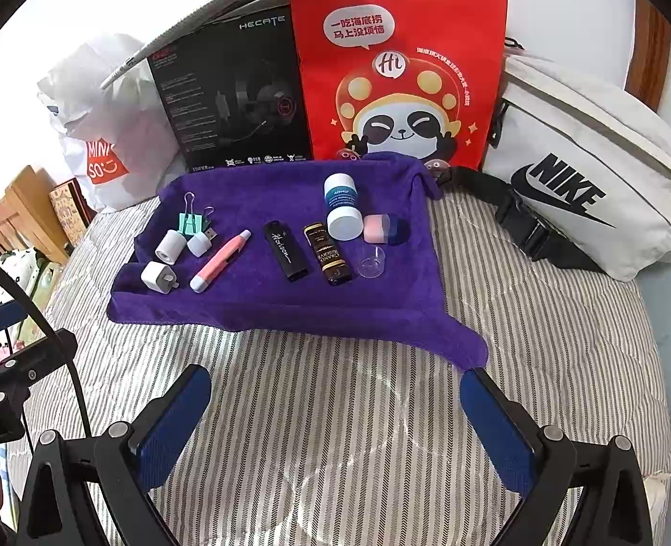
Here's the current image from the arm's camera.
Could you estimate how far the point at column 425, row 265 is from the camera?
24.5 cm
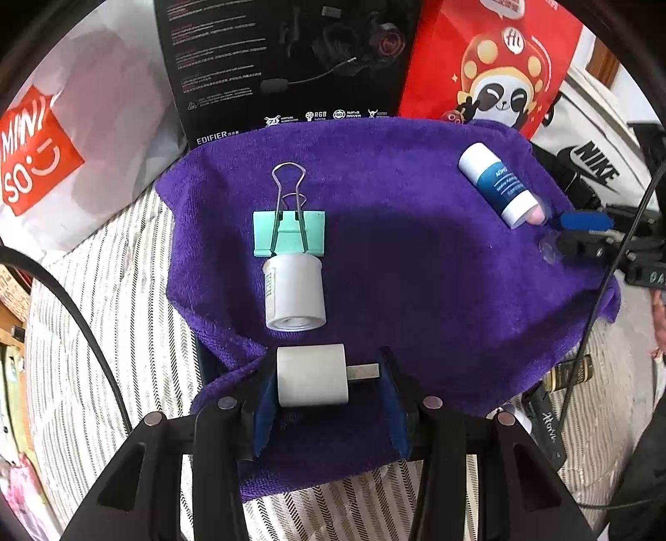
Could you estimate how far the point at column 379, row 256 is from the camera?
15.3 cm
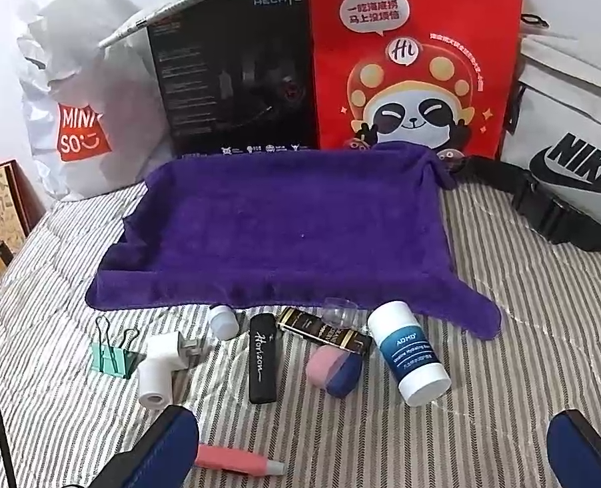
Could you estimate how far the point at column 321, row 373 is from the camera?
28.9 cm
